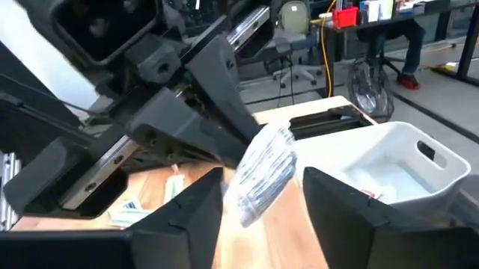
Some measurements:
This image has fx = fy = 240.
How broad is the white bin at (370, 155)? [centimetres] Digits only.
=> 11.1
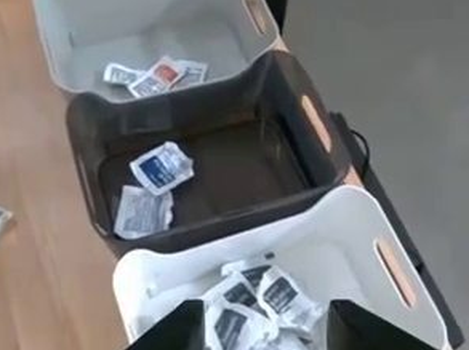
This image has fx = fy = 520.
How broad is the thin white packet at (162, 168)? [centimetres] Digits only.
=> 4.7
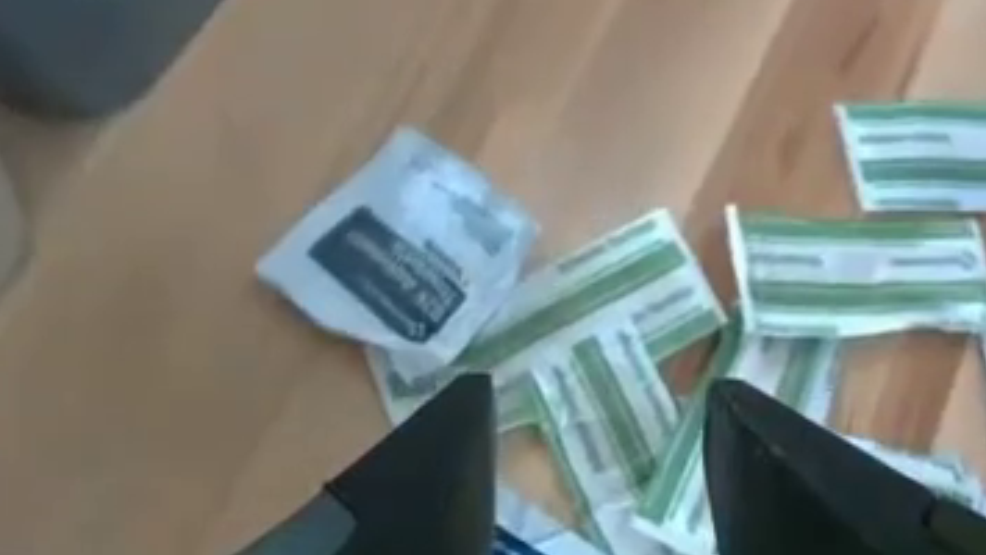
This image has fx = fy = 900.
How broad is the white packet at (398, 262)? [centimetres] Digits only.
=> 5.0
